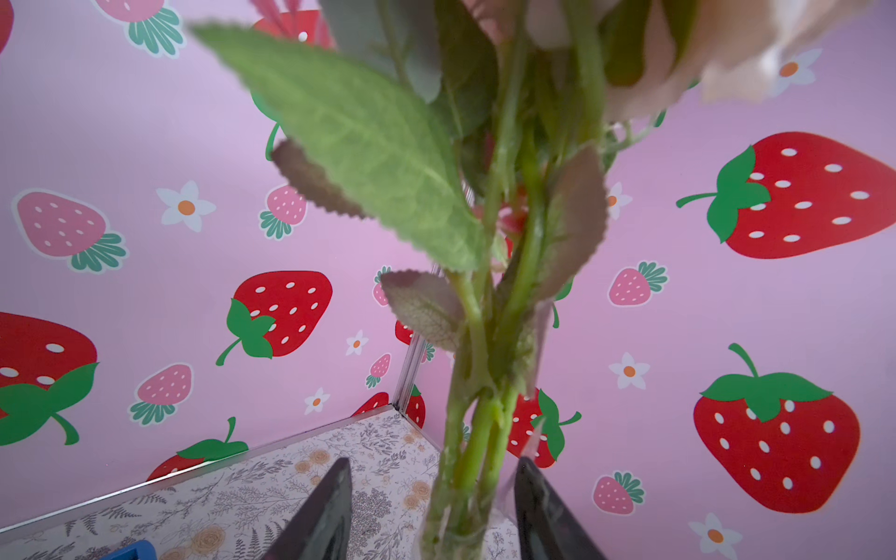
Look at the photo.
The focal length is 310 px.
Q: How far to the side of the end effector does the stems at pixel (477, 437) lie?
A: Right: 0.4 in.
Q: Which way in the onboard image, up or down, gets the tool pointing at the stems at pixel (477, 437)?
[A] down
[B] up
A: [B]
